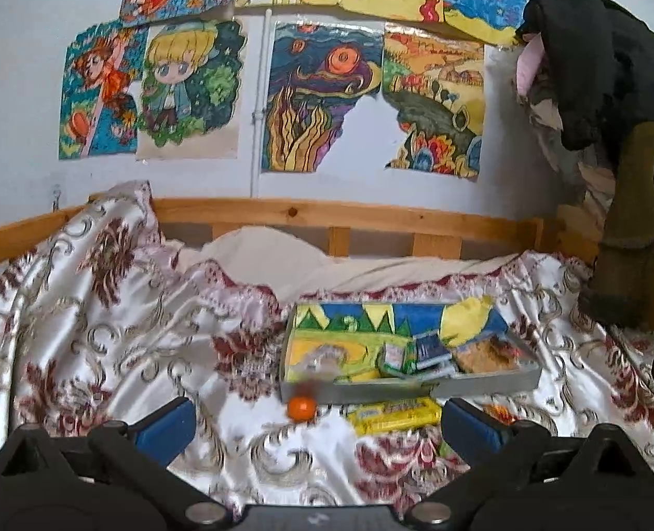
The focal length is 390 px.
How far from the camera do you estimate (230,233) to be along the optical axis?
2.620 ft

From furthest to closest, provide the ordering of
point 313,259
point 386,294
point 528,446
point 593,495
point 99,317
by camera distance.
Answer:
point 313,259 > point 386,294 > point 99,317 > point 528,446 > point 593,495

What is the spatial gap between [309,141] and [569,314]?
65.4cm

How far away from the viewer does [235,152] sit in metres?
0.854

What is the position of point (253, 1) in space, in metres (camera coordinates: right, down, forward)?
(-0.169, -0.640, 0.756)

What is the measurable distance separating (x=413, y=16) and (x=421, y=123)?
283mm

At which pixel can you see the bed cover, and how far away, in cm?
[135, 342], 49.3 cm

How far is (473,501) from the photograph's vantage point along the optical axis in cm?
5.8

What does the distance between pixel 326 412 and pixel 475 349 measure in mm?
249

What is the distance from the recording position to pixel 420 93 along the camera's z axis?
0.842 metres

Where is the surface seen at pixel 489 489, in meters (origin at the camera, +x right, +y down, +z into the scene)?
(0.032, 0.043, 0.061)

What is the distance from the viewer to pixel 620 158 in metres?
0.503

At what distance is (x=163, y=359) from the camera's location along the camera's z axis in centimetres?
42.2

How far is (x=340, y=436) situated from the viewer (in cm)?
37.6

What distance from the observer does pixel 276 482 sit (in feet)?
1.020

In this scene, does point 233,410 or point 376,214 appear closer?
point 233,410

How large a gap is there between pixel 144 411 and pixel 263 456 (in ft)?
0.441

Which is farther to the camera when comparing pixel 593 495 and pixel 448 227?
pixel 448 227
